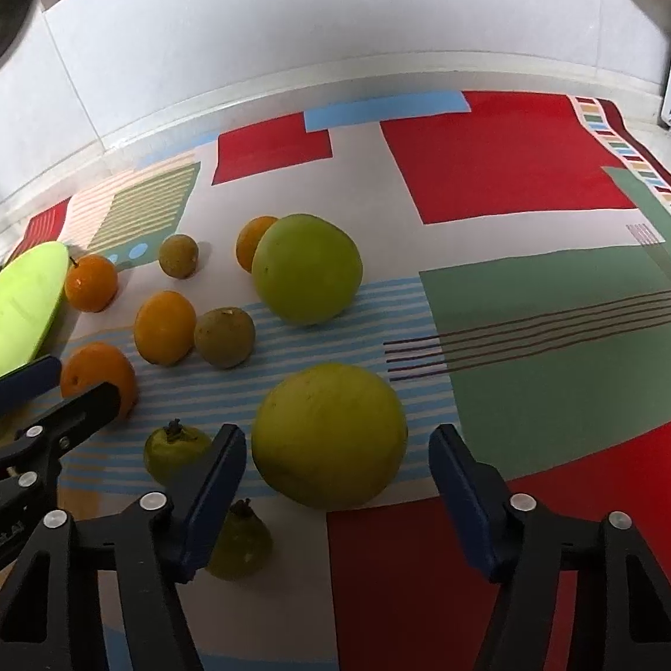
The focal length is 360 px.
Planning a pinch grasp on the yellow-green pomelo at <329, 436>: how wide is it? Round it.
2 inches

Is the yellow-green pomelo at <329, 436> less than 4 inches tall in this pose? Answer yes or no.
yes

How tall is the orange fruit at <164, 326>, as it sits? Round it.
1 inch

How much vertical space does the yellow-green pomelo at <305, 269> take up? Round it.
2 inches

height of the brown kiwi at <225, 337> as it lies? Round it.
1 inch

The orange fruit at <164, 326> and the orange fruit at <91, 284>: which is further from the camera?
the orange fruit at <91, 284>

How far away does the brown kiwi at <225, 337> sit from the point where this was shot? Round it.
6 inches

